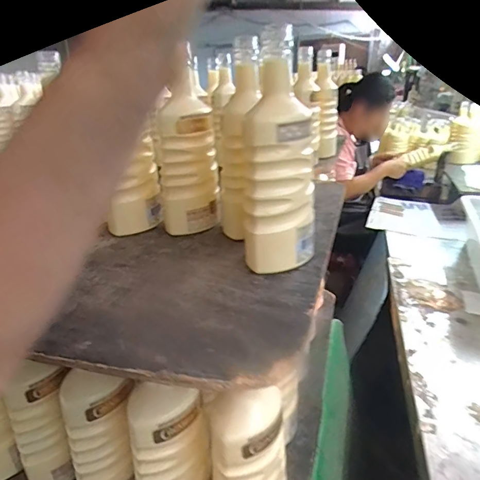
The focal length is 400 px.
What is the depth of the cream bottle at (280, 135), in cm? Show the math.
Edges: (280, 26), (278, 272)
Actual size ≈ 27.6 cm
Apparent size = √((280 − 278)² + (272 − 26)²) = 246 px
Depth = focal length × actual size ÷ apparent size = 400 × 27.6 ÷ 246 = 44.9 cm
